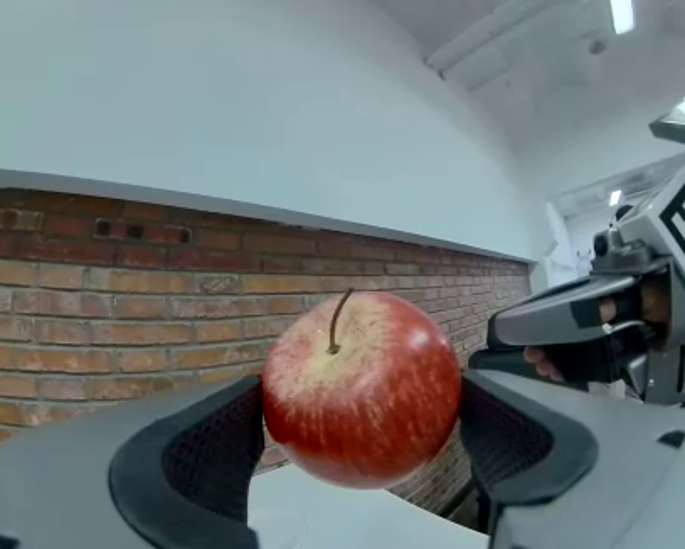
Query: What is the depth value of the point at column 426, row 130?
[A] 113 cm
[B] 224 cm
[C] 443 cm
[D] 876 cm
Result: A
Query: I need to know if the apple seen at column 362, row 389 is closer than 4 cm to the camera.
[A] No
[B] Yes
Result: A
Query: What's the depth of the point at column 258, row 42 in this frame?
[A] 39 cm
[B] 90 cm
[C] 59 cm
[D] 26 cm
Result: C
Query: Please tell me the depth of the point at column 436, row 271 as seen from the camera.
[A] 119 cm
[B] 235 cm
[C] 61 cm
Result: A
